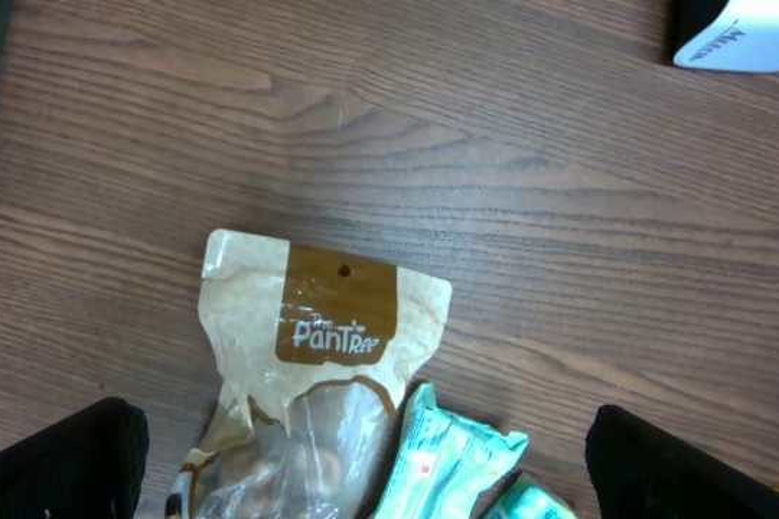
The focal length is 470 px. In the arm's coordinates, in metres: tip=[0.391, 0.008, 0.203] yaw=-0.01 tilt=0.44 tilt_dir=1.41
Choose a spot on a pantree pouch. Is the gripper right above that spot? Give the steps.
Pantree pouch: pixel (323, 319)
Where the gripper would land: (338, 317)
Offset right in the picture ~ -0.008 m
Offset up in the picture ~ -0.001 m
Picture right, in the arm's axes = (cos(yaw), sin(yaw)) = (cos(-0.01), sin(-0.01)) = (1.000, -0.010)
Picture up, in the arm's axes = (-sin(yaw), cos(yaw)) = (0.010, 1.000)
Move = offset right * picture right + offset up * picture up = -0.008 * (1.000, -0.010) + (-0.001) * (0.010, 1.000) = (-0.008, -0.001) m
Target = tip + move = (0.391, 0.008) + (-0.008, -0.001) = (0.383, 0.007) m
Distance to move = sqrt((-0.008)**2 + (-0.001)**2) = 0.008 m
Lined up (within 0.02 m)? 0.008 < 0.02, so yes
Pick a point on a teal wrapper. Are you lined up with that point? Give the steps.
Teal wrapper: pixel (535, 498)
Where the gripper would land: (338, 317)
Offset right in the picture ~ 0.125 m
Offset up in the picture ~ -0.117 m
Picture right, in the arm's axes = (cos(yaw), sin(yaw)) = (cos(-0.01), sin(-0.01)) = (1.000, -0.010)
Picture up, in the arm's axes = (-sin(yaw), cos(yaw)) = (0.010, 1.000)
Move = offset right * picture right + offset up * picture up = 0.125 * (1.000, -0.010) + (-0.117) * (0.010, 1.000) = (0.124, -0.118) m
Target = tip + move = (0.391, 0.008) + (0.124, -0.118) = (0.515, -0.110) m
Distance to move = sqrt(0.124**2 + (-0.118)**2) = 0.171 m
Lined up (within 0.02 m)? 0.171 >= 0.02, so no
